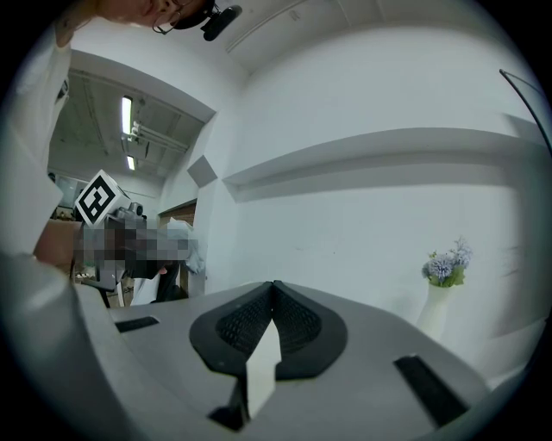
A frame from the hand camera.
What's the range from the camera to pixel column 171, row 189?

2676 millimeters.

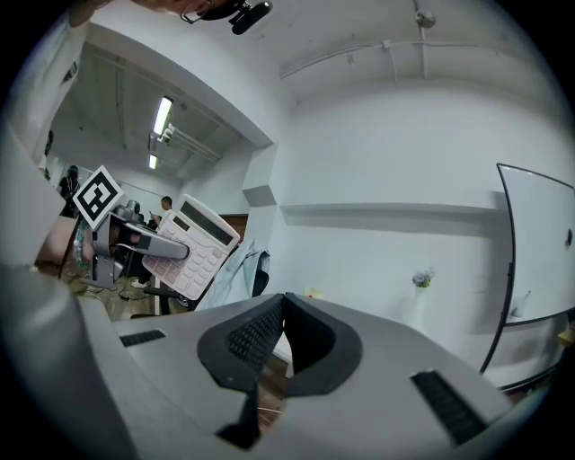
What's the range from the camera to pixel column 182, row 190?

4419 millimeters.

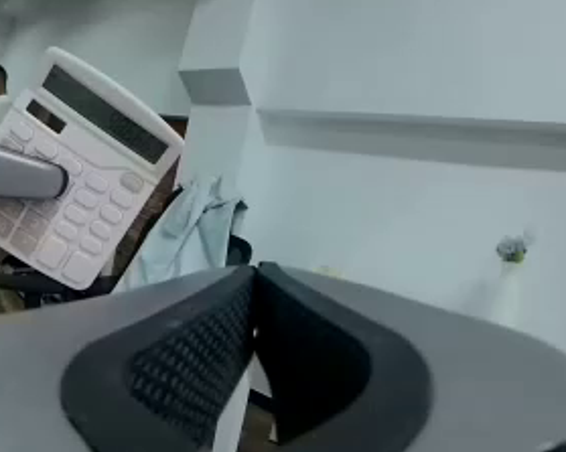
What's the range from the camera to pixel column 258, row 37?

1255 millimeters.

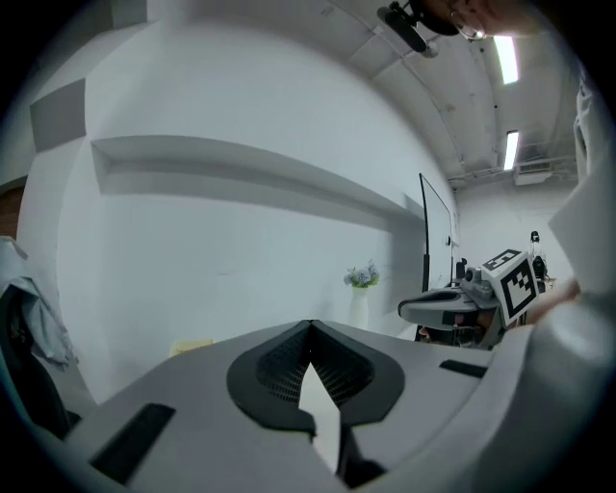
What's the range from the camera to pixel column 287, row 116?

487 millimeters.

